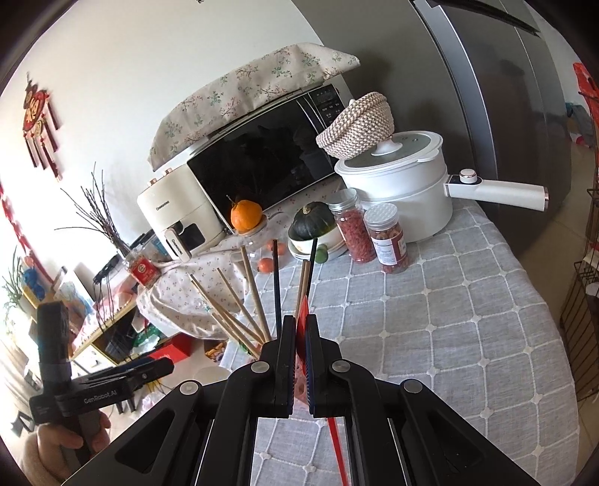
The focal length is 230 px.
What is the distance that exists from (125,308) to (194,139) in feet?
2.446

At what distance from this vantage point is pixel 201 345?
1.008 m

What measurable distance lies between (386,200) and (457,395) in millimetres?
326

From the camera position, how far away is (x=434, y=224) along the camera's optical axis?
0.387 meters

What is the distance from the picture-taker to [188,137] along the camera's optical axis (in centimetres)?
44.8

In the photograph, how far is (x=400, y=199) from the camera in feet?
1.187

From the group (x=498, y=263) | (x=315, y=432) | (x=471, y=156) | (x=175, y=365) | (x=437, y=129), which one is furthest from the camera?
(x=175, y=365)

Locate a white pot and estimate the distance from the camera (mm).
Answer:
(404, 202), 362 mm

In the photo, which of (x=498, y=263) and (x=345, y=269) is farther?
(x=345, y=269)

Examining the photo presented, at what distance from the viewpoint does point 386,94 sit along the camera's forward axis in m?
0.535

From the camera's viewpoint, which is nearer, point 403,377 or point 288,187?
point 403,377

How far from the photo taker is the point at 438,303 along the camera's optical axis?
0.308m

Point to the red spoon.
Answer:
(301, 329)

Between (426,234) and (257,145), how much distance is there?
1.492 feet

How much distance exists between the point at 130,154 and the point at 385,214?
988mm

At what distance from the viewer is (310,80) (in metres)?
0.439

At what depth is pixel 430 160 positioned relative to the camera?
0.295 m

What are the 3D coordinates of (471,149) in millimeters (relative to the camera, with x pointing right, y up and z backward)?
(398, 265, -381)

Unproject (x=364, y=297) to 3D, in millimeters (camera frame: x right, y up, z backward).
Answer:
(113, -61, -397)
